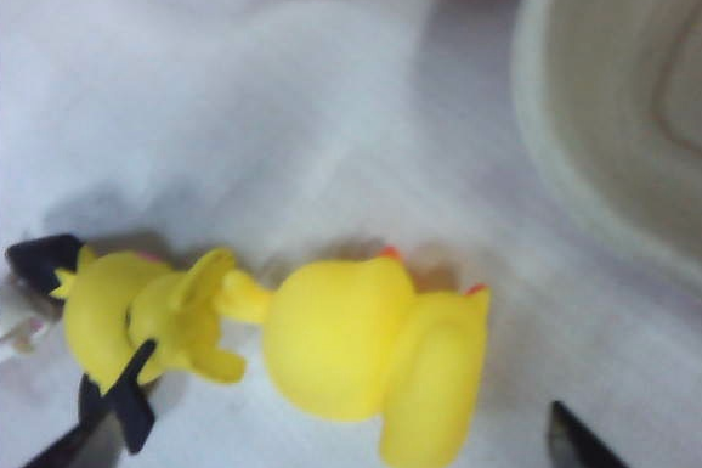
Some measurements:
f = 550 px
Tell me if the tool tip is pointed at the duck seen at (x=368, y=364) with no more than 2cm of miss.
Yep

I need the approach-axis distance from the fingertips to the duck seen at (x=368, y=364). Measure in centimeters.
1.7cm

